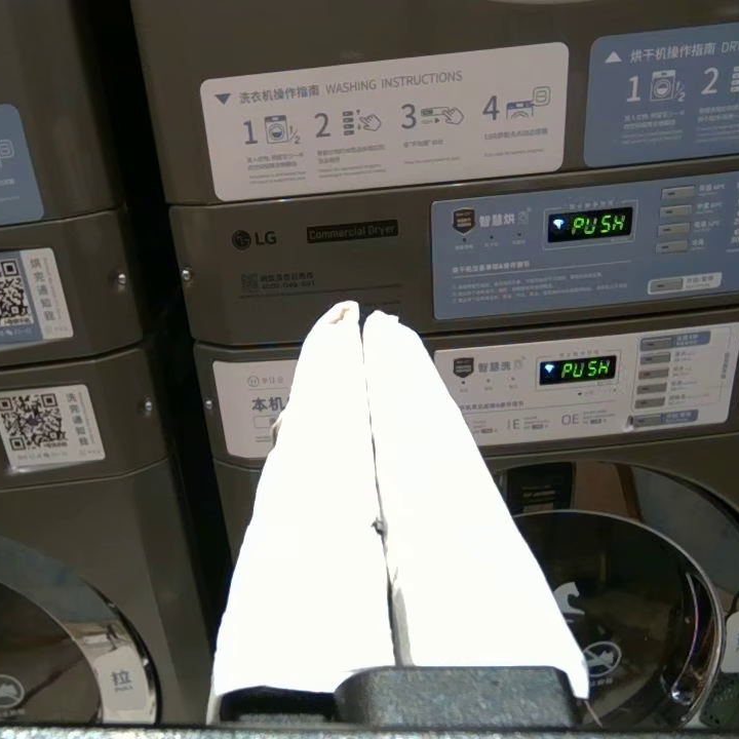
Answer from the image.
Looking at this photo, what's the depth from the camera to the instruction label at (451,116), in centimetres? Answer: The camera is 53.2 centimetres from the instruction label at (451,116).
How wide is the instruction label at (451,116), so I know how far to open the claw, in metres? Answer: I'd estimate 0.094 metres.
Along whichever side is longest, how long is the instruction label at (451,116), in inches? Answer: Somewhere around 11.3 inches.
